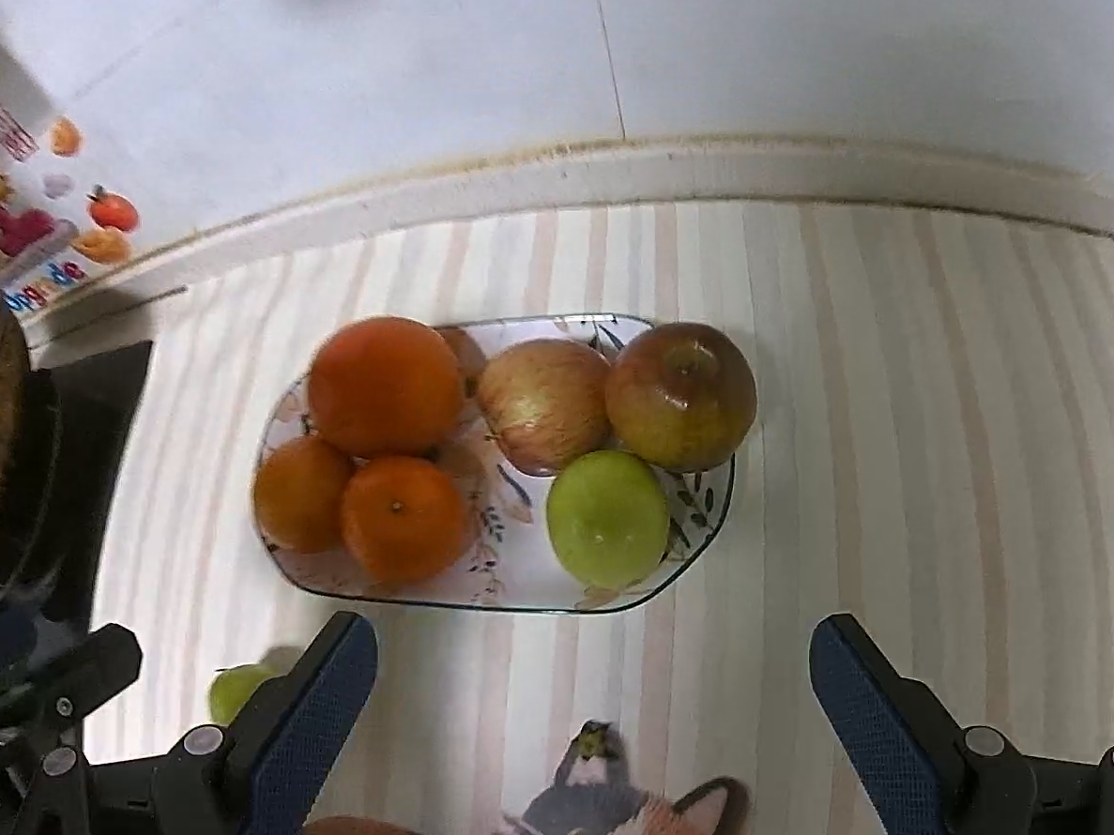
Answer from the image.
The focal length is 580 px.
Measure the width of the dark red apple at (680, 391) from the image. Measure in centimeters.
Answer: about 6.3cm
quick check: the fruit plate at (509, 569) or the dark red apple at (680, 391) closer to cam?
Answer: the dark red apple
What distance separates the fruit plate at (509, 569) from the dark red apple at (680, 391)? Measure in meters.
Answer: about 0.126m
